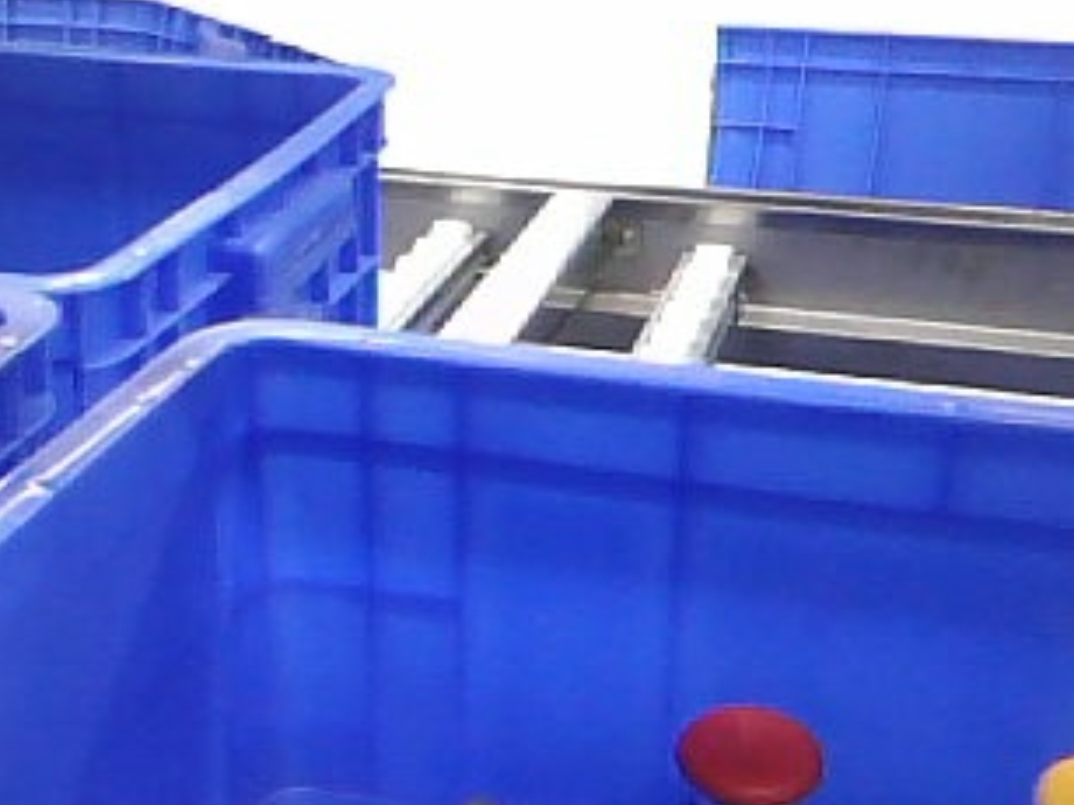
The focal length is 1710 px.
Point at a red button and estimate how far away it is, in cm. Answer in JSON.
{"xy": [750, 754], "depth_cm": 43.6}
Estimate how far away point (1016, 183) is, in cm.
124.5
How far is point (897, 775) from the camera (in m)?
0.48
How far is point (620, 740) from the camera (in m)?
0.50
